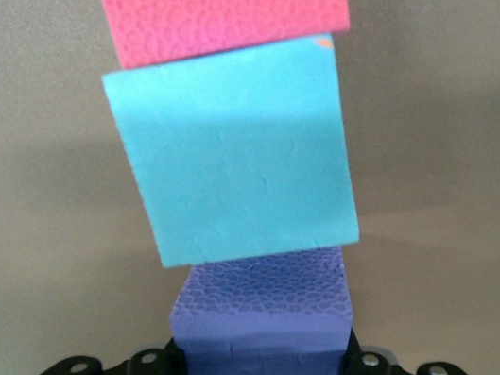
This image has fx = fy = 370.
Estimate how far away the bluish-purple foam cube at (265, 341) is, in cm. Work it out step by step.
True span ≈ 5.4 cm
Edges: (185, 352), (350, 330)
Span in the image = √((350 − 185)² + (352 − 330)²) = 166 px
Distance = focal length × true span / span in the image = 370 × 5.4 / 166 = 12.0 cm
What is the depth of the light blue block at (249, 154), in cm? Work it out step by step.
True span ≈ 5.6 cm
Edges: (136, 175), (343, 137)
Span in the image = √((343 − 136)² + (175 − 137)²) = 210 px
Distance = focal length × true span / span in the image = 370 × 5.6 / 210 = 9.9 cm
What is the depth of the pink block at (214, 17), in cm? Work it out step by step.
True span ≈ 5.7 cm
Edges: (108, 17), (348, 17)
Span in the image = 348 − 108 = 240 px
Distance = focal length × true span / span in the image = 370 × 5.7 / 240 = 8.8 cm
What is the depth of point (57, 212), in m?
0.170
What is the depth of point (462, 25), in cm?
13.9
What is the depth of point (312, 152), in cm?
9.6
